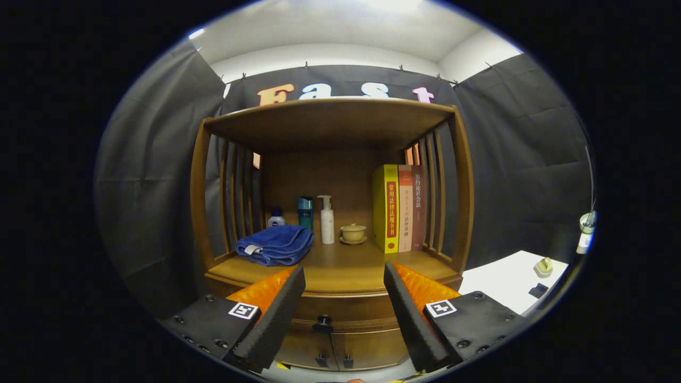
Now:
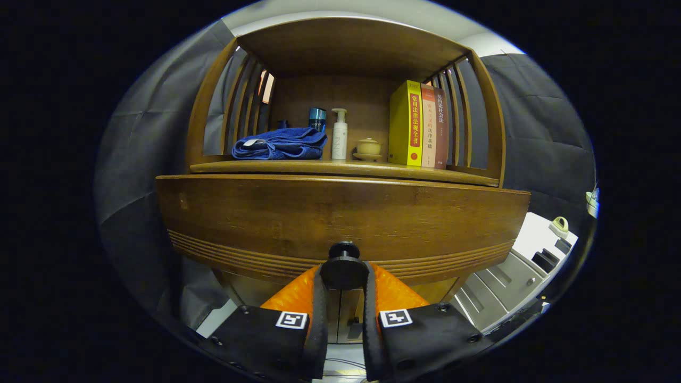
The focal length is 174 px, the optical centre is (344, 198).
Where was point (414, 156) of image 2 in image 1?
[391, 246]
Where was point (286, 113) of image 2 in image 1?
[276, 198]
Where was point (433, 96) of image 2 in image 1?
[410, 179]
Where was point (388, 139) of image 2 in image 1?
[372, 218]
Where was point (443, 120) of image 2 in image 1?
[420, 202]
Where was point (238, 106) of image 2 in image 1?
[231, 208]
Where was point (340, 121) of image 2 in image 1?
[326, 208]
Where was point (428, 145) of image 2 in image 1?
[404, 233]
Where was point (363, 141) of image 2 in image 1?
[347, 230]
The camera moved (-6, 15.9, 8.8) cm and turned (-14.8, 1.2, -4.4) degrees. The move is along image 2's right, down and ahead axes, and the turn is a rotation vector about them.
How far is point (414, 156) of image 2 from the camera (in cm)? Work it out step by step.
Match in image 1: (391, 246)
Lens distortion: too large to triangulate
Depth by eye ~ 40.7 cm
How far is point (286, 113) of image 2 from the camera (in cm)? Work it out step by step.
Match in image 1: (276, 198)
Lens distortion: too large to triangulate
Depth by eye ~ 52.1 cm
